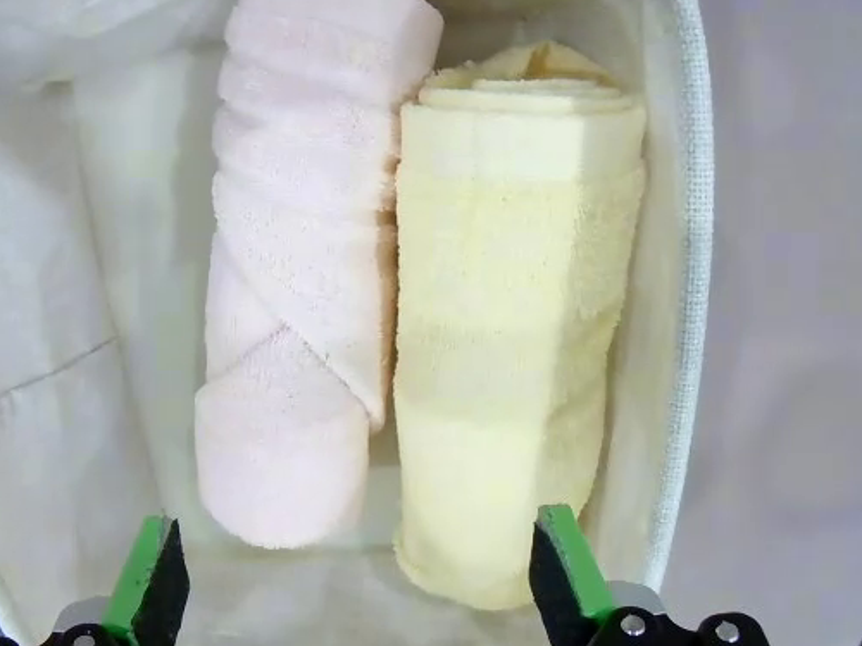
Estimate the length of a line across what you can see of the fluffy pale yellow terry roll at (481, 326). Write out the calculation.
True size ≈ 7.3 cm
Opposite edges: (399, 326), (615, 328)
Size in pixels = √((615 - 399)² + (328 - 326)²) = 216 px
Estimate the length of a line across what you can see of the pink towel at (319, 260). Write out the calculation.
True size ≈ 6.2 cm
Opposite edges: (213, 244), (393, 271)
Size in pixels = √((393 - 213)² + (271 - 244)²) = 182 px
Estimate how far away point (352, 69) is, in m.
0.179
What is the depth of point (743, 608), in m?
0.344
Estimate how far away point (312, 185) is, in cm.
19.2
